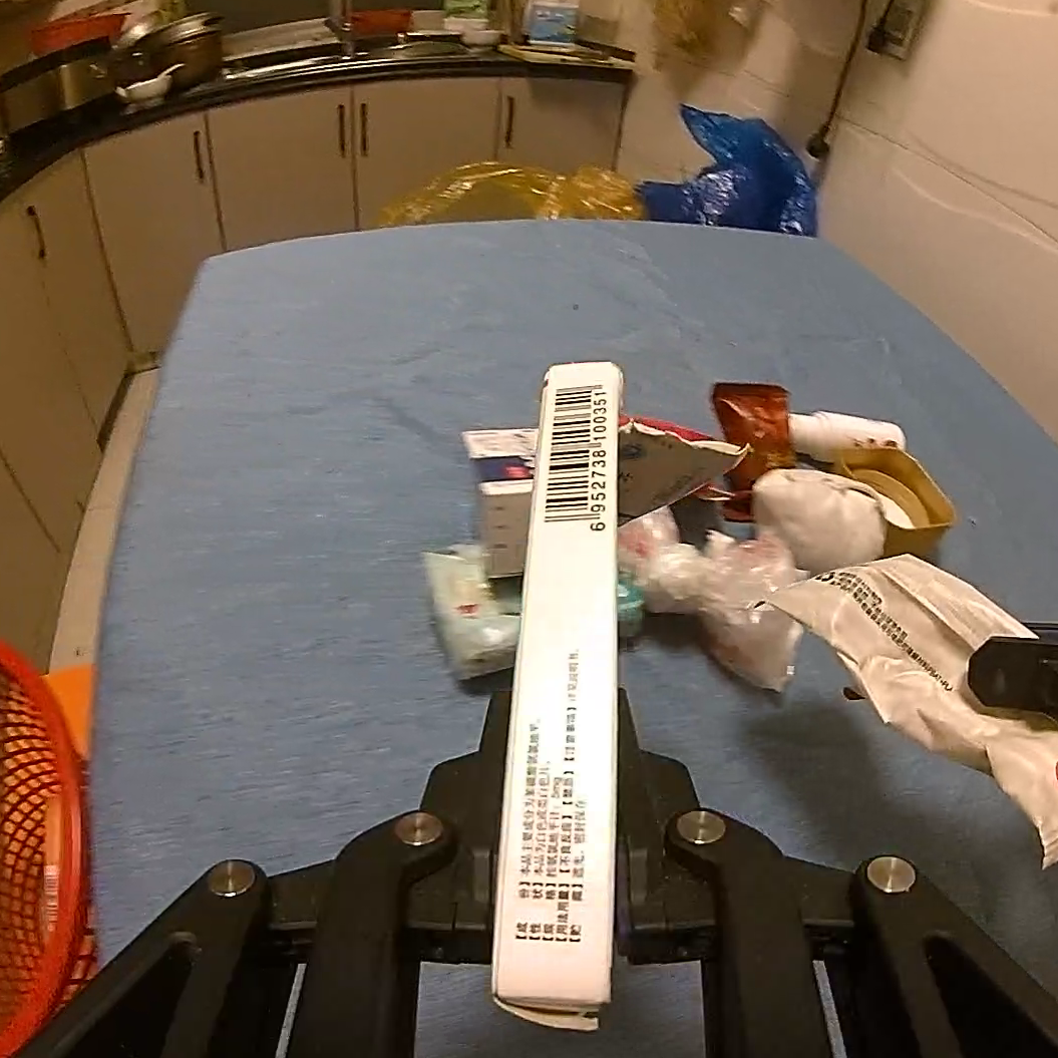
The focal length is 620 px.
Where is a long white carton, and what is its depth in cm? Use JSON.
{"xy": [560, 801], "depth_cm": 7.0}
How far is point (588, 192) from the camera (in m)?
0.88
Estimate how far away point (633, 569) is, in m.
0.24
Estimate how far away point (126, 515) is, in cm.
25.8
